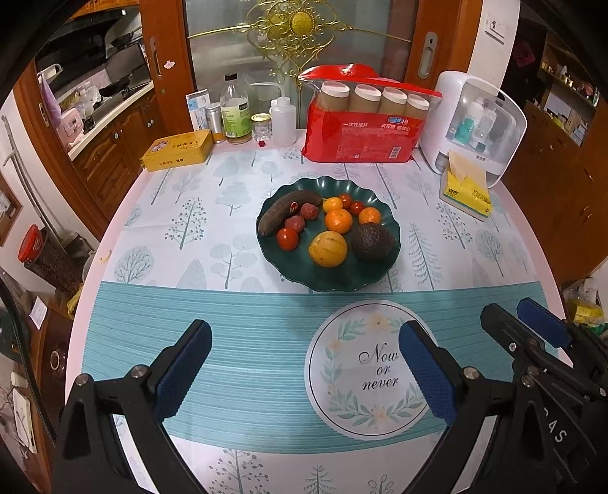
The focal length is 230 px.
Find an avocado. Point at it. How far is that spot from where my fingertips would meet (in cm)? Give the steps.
Where the fingertips would meet: at (302, 318), depth ≈ 13.1 cm
Avocado: at (371, 242), depth ≈ 33.2 cm
Forward = object depth − fingertip depth = 33.2 − 13.1 = 20.1 cm
Right of the fingertips ≈ 10.1 cm
Down from the fingertips ≈ -5.7 cm
Distance = √(forward² + right² + down²) = √(20.1² + 10.1² + (-5.7)²) = 23.2 cm
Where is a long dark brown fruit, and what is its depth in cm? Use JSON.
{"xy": [287, 210], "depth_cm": 38.0}
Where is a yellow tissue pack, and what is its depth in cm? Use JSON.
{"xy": [465, 190], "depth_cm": 42.2}
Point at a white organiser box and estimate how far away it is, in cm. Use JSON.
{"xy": [478, 125], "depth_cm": 42.1}
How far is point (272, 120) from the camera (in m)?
0.503
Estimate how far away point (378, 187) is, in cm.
47.7
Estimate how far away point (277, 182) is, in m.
0.473
